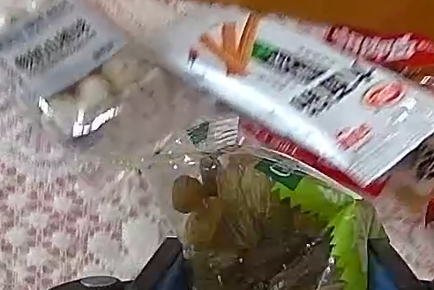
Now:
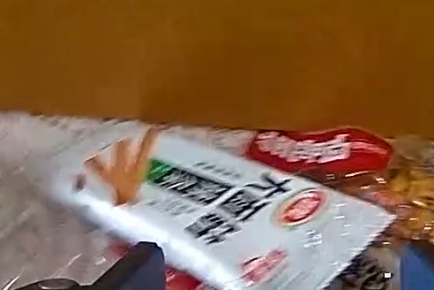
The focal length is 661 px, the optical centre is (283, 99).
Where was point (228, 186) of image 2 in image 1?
[322, 70]
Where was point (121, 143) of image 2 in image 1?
[228, 24]
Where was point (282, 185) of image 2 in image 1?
[367, 74]
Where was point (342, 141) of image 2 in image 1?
[408, 44]
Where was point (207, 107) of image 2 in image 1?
[299, 2]
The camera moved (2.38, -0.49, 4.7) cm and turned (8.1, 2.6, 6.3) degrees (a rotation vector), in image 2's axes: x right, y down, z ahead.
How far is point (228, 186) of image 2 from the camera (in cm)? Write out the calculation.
Same point in image 1: (322, 70)
Lens distortion: small
Without the rotation = (322, 70) rotated by (-8.1, -2.6, -6.3) degrees = (294, 161)
Parallax in x = 294 − 228 = 66 px
Pixels from centre = 294 − 283 = 11 px
Depth = (focal length × move right − pixels from centre × move ahead) ÷ parallax = (661 × 2.38 − 11 × 4.7) ÷ 66 = (1573.18 − 51.7) ÷ 66 = 1521.48 ÷ 66 = 23.1 cm
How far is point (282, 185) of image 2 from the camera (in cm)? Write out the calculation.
Same point in image 1: (367, 74)
Lens distortion: small
Without the rotation = (367, 74) rotated by (-8.1, -2.6, -6.3) degrees = (339, 160)
Parallax in x = 339 − 282 = 57 px
Pixels from centre = 339 − 283 = 56 px
Depth = (focal length × move right − pixels from centre × move ahead) ÷ parallax = (661 × 2.38 − 56 × 4.7) ÷ 57 = (1573.18 − 263.2) ÷ 57 = 1309.98 ÷ 57 = 23.0 cm
